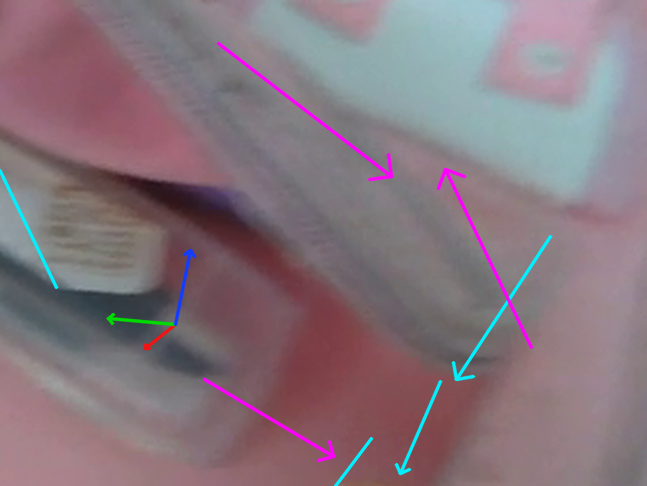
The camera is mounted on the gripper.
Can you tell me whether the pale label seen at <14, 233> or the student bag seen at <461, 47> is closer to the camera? the pale label
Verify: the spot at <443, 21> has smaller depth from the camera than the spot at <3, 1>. no
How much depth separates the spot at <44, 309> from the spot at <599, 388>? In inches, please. 1.6 inches
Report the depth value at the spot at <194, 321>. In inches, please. 8.0 inches
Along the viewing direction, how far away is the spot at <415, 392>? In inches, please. 9.2 inches
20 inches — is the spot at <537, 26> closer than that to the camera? yes
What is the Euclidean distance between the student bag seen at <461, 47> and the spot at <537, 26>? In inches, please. 1.0 inches
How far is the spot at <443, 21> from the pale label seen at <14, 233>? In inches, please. 5.4 inches
